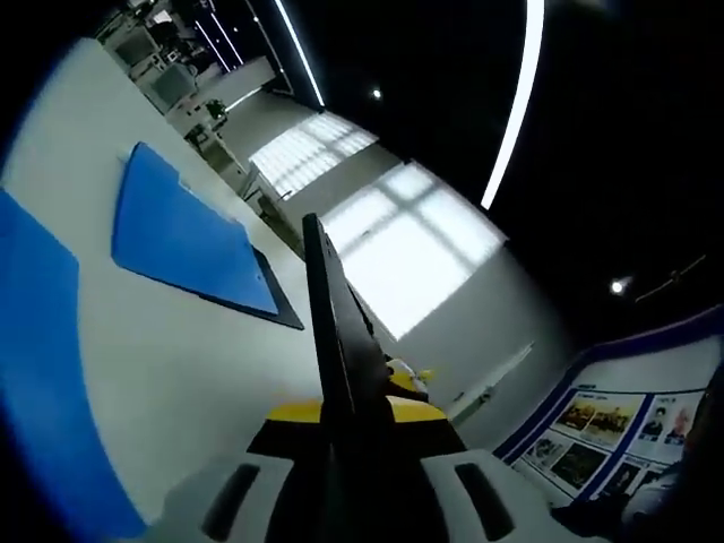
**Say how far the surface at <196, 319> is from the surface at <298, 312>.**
about 0.40 meters

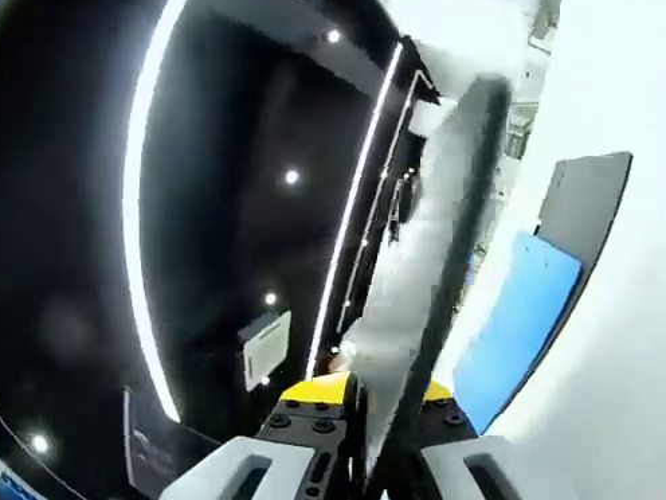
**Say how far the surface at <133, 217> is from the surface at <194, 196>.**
about 0.90 meters

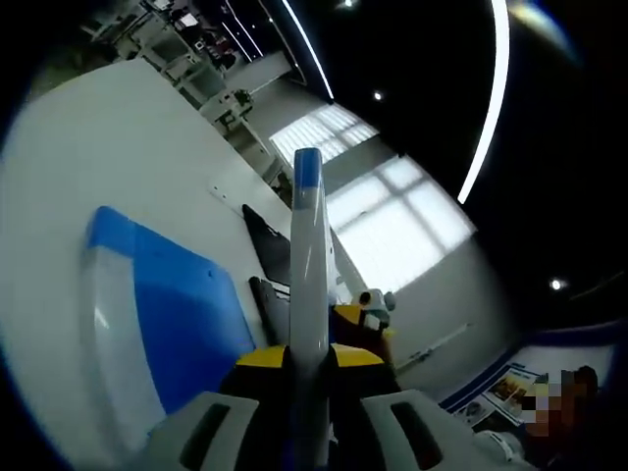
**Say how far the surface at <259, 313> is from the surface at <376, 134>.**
about 3.61 meters

